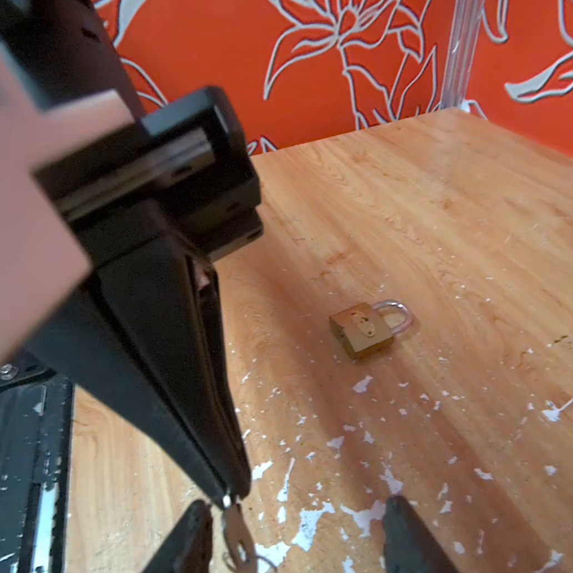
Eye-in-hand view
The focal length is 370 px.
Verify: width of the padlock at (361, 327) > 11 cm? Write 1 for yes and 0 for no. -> 0
